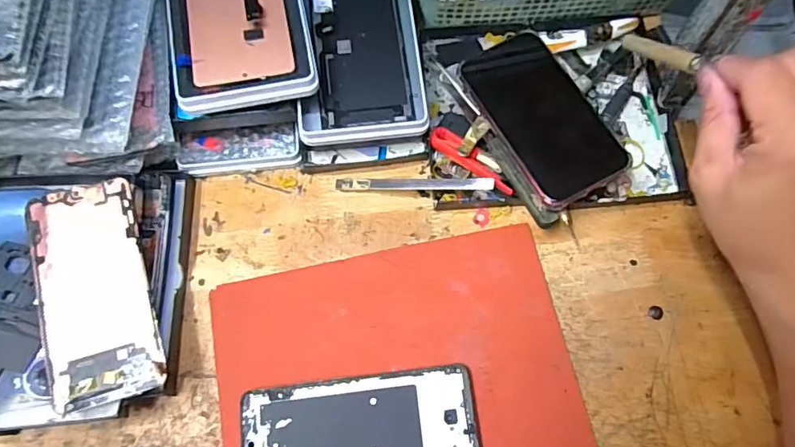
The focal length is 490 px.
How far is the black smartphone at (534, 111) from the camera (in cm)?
38.9
